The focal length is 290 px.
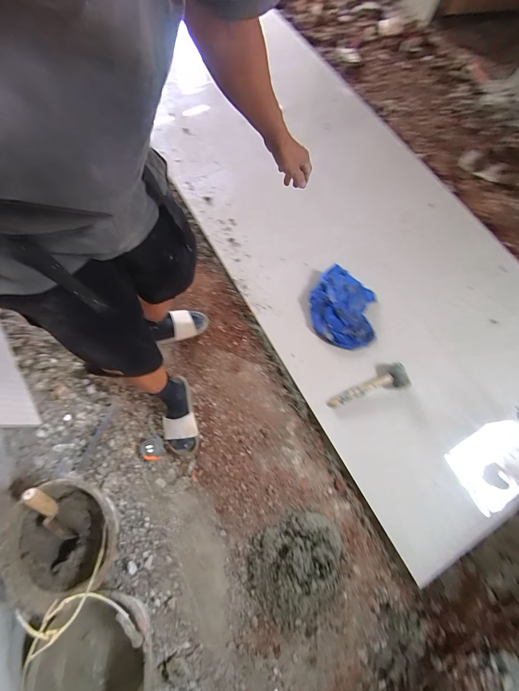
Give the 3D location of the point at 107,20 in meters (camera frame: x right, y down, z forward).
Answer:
(-0.093, -0.200, 0.180)

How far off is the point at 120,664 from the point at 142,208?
109.5 cm

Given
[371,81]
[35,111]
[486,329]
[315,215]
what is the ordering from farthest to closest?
[371,81]
[315,215]
[486,329]
[35,111]

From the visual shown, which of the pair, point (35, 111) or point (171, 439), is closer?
point (35, 111)

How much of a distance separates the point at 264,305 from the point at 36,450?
940 mm

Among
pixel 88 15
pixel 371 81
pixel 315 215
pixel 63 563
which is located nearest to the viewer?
pixel 88 15

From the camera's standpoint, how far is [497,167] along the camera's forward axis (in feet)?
5.18

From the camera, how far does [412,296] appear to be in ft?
4.61

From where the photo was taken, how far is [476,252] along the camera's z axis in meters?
1.31

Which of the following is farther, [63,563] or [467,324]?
[467,324]

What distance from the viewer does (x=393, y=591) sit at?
0.91 m

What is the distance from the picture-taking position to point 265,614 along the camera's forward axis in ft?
2.84

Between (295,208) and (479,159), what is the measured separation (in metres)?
1.05

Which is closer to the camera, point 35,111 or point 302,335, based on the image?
point 35,111

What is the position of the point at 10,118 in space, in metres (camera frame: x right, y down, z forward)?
(-0.168, -0.154, 0.197)

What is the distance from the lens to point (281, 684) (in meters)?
0.81

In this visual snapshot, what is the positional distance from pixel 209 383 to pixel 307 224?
3.244 feet

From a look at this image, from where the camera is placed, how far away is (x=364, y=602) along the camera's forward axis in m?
0.90

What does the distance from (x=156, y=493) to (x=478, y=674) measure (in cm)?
107.1

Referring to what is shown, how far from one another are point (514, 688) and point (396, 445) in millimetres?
666

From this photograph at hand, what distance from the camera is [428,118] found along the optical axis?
1732mm

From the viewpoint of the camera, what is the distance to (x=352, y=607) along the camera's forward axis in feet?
2.93

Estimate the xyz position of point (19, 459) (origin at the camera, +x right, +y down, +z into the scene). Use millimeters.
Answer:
(-771, 368, 939)
